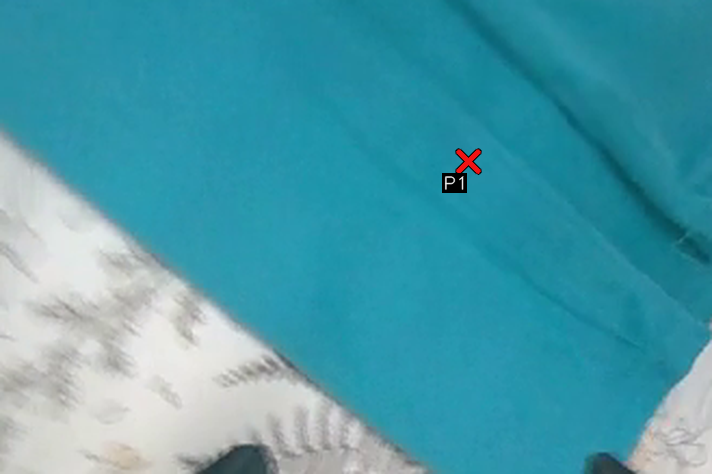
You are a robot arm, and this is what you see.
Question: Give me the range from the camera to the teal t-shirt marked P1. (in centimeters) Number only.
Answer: 28.3

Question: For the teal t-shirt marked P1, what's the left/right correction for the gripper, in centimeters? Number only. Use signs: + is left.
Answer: -1.4

